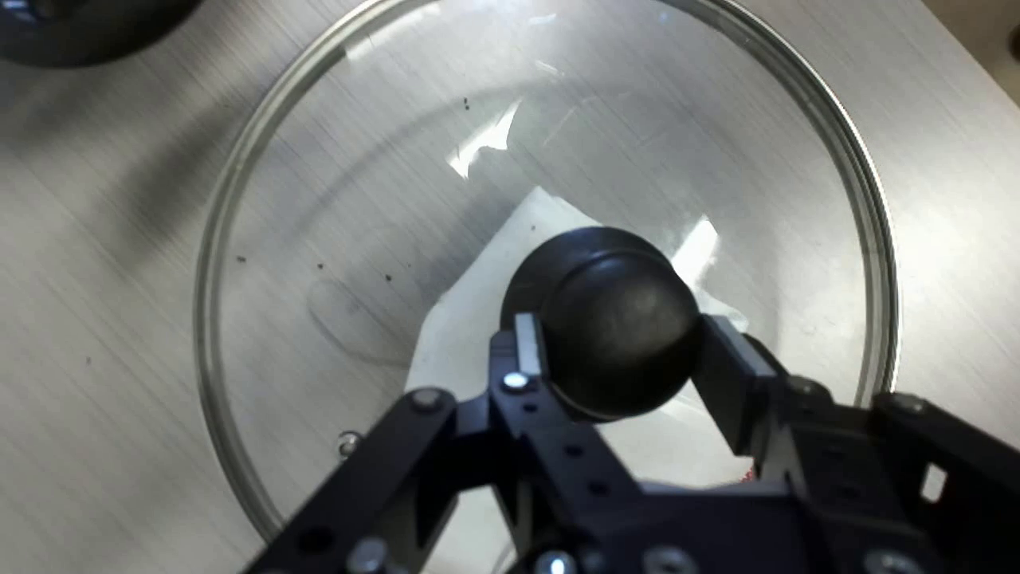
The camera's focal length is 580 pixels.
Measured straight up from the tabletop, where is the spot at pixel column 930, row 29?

0.0 cm.

